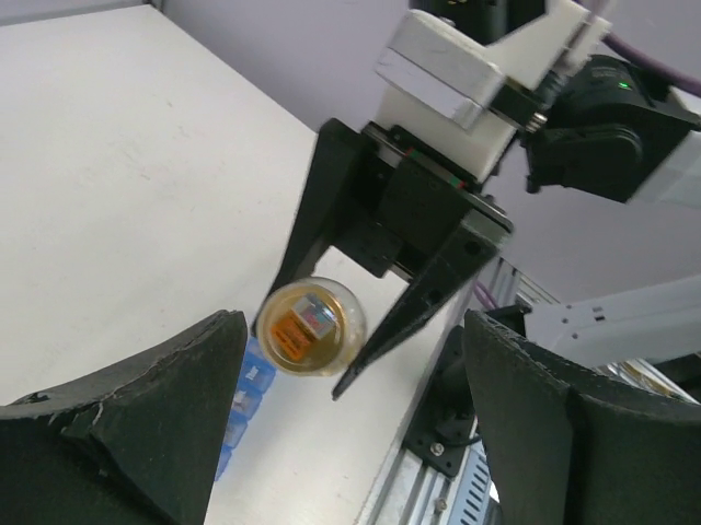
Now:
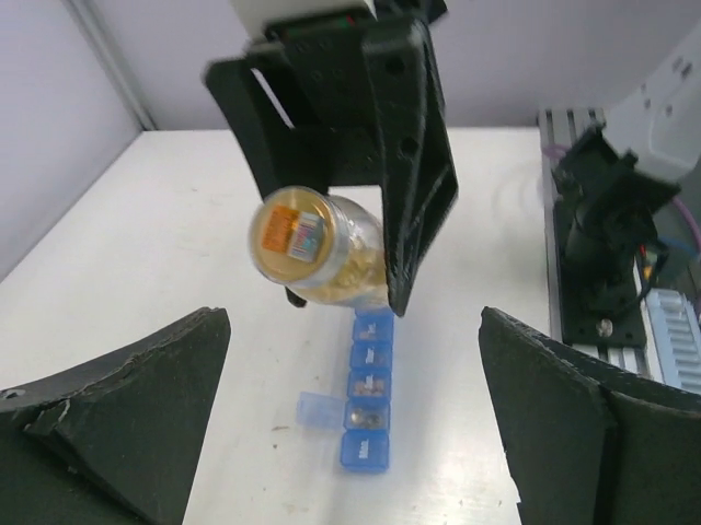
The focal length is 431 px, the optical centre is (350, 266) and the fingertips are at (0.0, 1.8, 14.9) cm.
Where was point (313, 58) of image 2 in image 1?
[415, 182]
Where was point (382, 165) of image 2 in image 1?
[406, 291]
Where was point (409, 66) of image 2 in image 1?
[481, 255]
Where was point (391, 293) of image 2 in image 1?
[341, 383]
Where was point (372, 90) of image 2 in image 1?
[443, 247]
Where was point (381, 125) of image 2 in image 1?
[428, 269]
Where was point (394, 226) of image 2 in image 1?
[381, 340]
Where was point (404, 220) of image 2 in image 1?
[392, 339]
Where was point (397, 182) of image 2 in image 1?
[407, 312]
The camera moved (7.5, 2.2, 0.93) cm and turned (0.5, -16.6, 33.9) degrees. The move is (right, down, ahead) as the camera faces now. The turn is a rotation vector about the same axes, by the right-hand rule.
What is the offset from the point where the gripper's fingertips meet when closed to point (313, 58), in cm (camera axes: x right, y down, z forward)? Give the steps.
Match in image 1: (415, 182)
Lens distortion: small
With the camera's turn undone = (415, 182) rotated by (-0.5, 16.6, -33.9) degrees = (481, 119)
Disparity in x = 481 - 313 = 168 px
Pixels from centre = 481 - 350 = 131 px
Depth = (focal length * move right - pixels from centre * move ahead) / disparity = (431 * 7.5 - 131 * 0.93) / 168 = (3232.5 - 121.83) / 168 = 3110.67 / 168 = 18.5 cm
Right of the camera = (x - centre x) * depth / focal length = (313 - 350) * 18.5 / 431 = -1.6 cm
Down from the camera = (y - centre y) * depth / focal length = (58 - 266) * 18.5 / 431 = -8.9 cm
Offset = (right, down, depth) - fingertips = (-1.6, -8.9, 18.5) - (0.0, 1.8, 14.9) = (-1.6, -10.7, 3.6) cm
If I closed now, would that point be between the fingertips? no
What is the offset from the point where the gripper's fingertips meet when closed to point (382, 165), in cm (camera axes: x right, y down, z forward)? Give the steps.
Match in image 1: (406, 291)
Lens distortion: small
With the camera's turn undone = (406, 291) rotated by (-0.5, 16.6, -33.9) degrees = (540, 220)
Disparity in x = 540 - 382 = 158 px
Pixels from centre = 540 - 350 = 190 px
Depth = (focal length * move right - pixels from centre * move ahead) / disparity = (431 * 7.5 - 190 * 0.93) / 158 = (3232.5 - 176.7) / 158 = 3055.8 / 158 = 19.3 cm
Right of the camera = (x - centre x) * depth / focal length = (382 - 350) * 19.3 / 431 = 1.4 cm
Down from the camera = (y - centre y) * depth / focal length = (165 - 266) * 19.3 / 431 = -4.5 cm
Offset = (right, down, depth) - fingertips = (1.4, -4.5, 19.3) - (0.0, 1.8, 14.9) = (1.4, -6.3, 4.4) cm
If I closed now, would that point be between the fingertips? no
